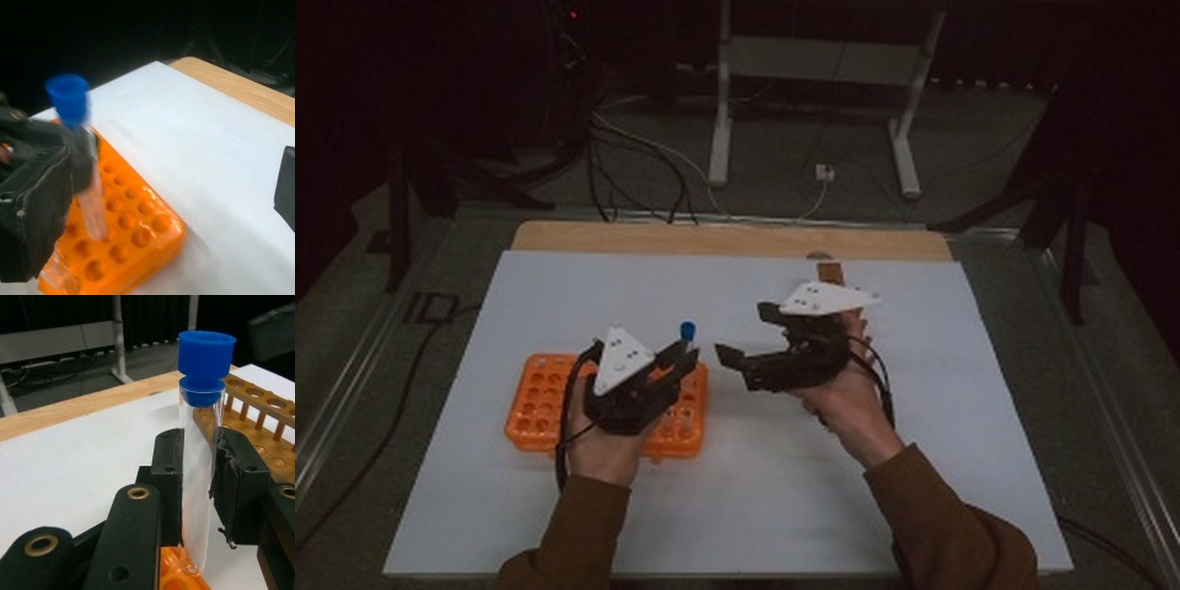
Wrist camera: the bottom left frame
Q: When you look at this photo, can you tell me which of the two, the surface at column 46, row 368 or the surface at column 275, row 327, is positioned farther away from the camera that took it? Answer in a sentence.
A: Of the surface at column 46, row 368 and the surface at column 275, row 327, the camera is farther from the surface at column 46, row 368.
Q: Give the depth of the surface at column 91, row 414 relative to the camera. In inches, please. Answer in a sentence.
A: In camera coordinates, the surface at column 91, row 414 has a depth of 17.0 inches.
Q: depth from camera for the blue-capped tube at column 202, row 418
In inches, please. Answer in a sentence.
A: From the viewpoint of this photo, the blue-capped tube at column 202, row 418 is 2.9 inches away.
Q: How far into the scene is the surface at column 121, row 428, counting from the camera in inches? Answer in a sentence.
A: The z-distance from the camera to the surface at column 121, row 428 is 15.8 inches.
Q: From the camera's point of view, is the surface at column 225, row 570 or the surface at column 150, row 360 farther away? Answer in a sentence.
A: Between the surface at column 150, row 360 and the surface at column 225, row 570, the more distant from the lens is the surface at column 150, row 360.
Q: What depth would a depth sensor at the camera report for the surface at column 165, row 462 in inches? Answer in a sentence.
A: The picture puts the surface at column 165, row 462 at a depth of 3.2 inches.
